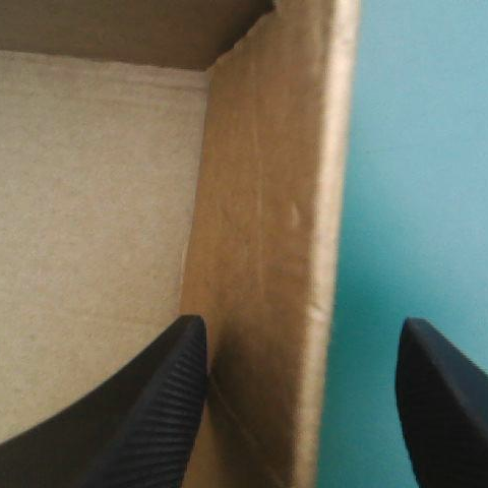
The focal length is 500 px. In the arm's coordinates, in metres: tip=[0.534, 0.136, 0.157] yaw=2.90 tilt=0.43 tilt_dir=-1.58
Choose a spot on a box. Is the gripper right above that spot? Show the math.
Box: pixel (159, 141)
Spot straight below the gripper: (315, 319)
Offset right in the image ≈ -0.056 m
Offset up in the image ≈ 0.061 m
Image right, in the arm's axes = (cos(yaw), sin(yaw)) = (cos(2.90), sin(2.90)) = (-0.971, 0.239)
Image up, in the arm's axes = (-sin(yaw), cos(yaw)) = (-0.239, -0.971)
Move = offset right × image right + offset up × image up = -0.056 × (-0.971, 0.239) + 0.061 × (-0.239, -0.971) = (0.040, -0.073) m
New position = tip + move = (0.534, 0.136) + (0.040, -0.073) = (0.574, 0.063) m
Length of the move = √(0.040² + (-0.073)²) = 0.083 m
Lined up (within 0.02 m)? 0.083 ≥ 0.02, so no
